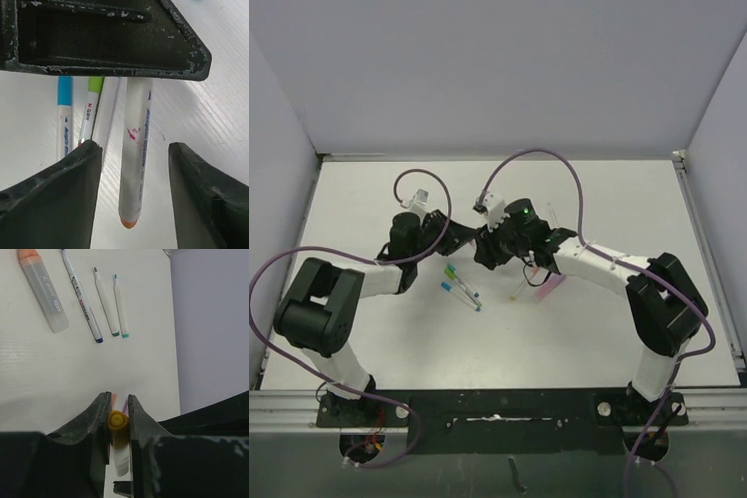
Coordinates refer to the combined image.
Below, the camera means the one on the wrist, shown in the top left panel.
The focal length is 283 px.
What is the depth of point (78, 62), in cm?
11.0
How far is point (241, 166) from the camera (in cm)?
23.1
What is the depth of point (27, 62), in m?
0.102
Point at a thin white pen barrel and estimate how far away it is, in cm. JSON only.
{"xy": [138, 123], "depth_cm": 13.0}
